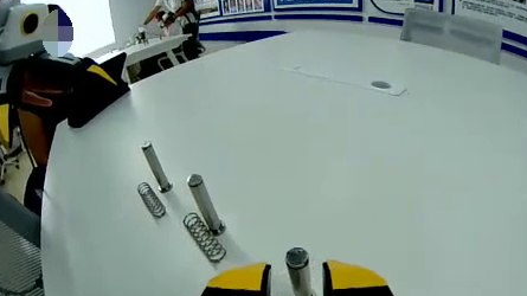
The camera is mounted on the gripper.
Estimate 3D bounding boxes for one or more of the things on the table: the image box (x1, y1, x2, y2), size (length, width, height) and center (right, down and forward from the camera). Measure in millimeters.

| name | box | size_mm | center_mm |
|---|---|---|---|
| metal pin | [187, 174, 226, 234] | [13, 7, 57] | [-44, 47, 188] |

